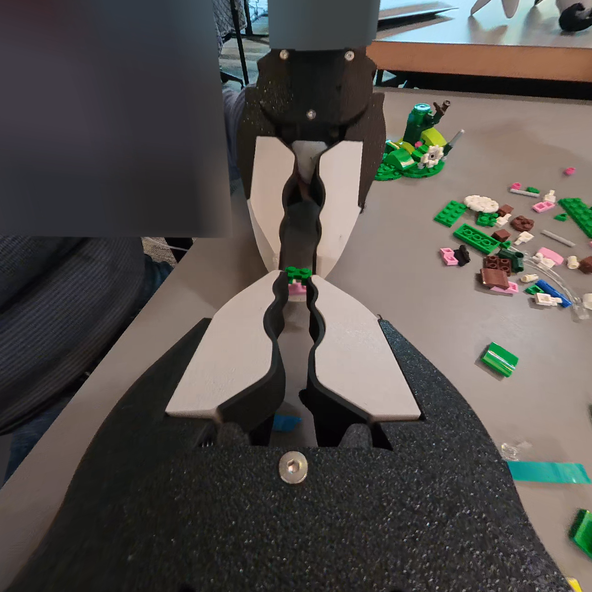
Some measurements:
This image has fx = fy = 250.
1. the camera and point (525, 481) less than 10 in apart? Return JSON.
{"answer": true}
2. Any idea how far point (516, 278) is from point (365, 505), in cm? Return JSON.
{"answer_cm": 22.3}
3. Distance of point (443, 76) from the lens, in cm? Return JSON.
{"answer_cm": 37.3}
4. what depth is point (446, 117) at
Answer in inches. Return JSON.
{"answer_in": 13.1}
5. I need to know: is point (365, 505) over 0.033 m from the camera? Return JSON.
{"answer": true}
